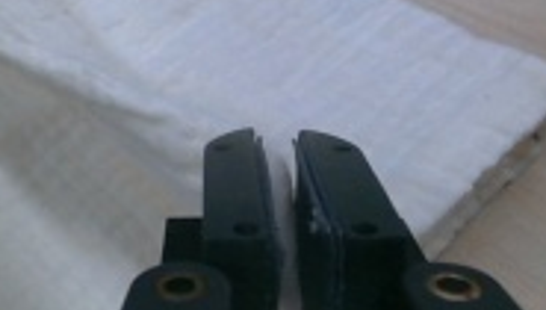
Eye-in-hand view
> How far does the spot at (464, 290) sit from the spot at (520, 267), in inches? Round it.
3 inches
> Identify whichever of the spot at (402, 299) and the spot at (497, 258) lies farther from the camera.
the spot at (497, 258)
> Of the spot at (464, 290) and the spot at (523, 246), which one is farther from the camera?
the spot at (523, 246)
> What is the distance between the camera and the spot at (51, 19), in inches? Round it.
8 inches
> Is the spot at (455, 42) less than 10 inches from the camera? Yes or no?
yes
